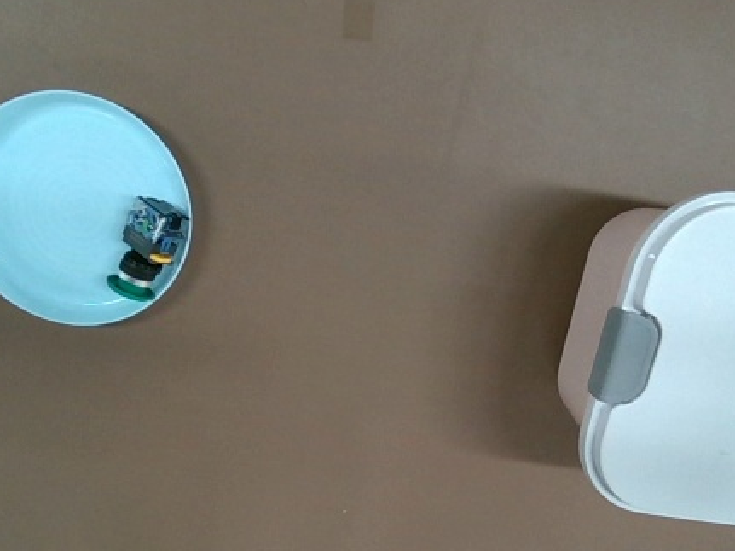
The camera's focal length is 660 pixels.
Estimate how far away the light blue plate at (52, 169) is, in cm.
53.8
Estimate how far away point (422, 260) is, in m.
0.571
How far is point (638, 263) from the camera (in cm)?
43.0
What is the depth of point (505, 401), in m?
0.617
